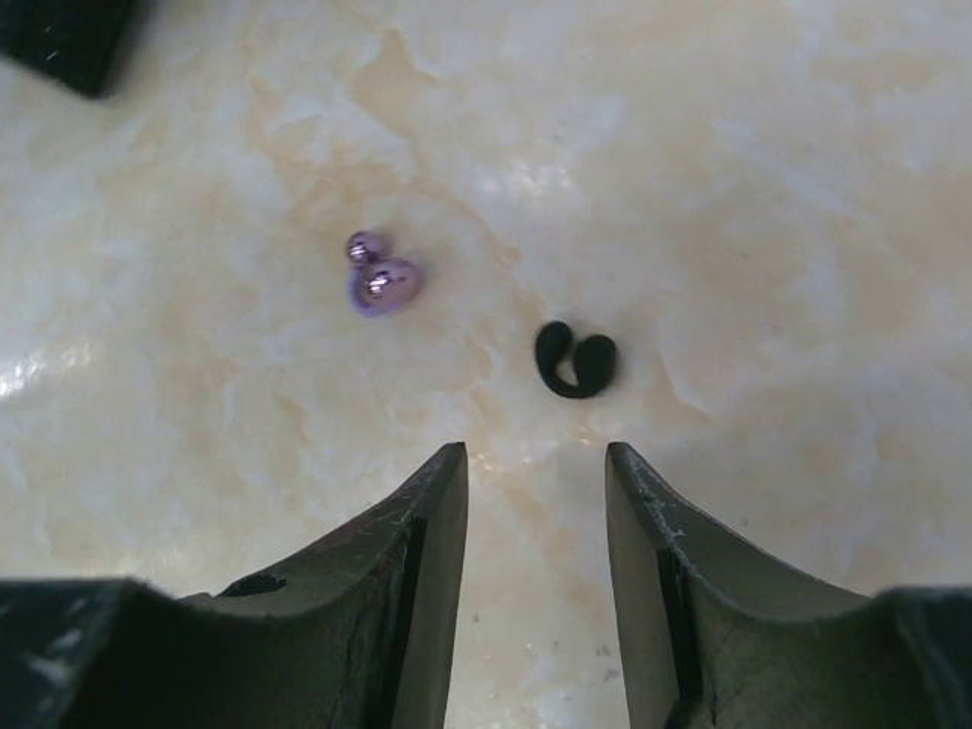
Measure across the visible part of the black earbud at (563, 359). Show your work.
Real span ≈ 2.6 cm
Opposite edges: (535, 350), (612, 375)
Apparent span = √((612 − 535)² + (375 − 350)²) = 81 px
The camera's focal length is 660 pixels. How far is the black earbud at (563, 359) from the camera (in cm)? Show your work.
Depth = focal length × real span ÷ apparent span = 660 × 2.6 ÷ 81 = 21.2 cm
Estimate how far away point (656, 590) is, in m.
0.082
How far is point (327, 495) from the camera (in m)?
0.222
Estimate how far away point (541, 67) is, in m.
0.223
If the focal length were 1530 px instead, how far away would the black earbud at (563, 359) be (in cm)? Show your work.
Depth = focal length × real span ÷ apparent span = 1530 × 2.6 ÷ 81 = 49.1 cm
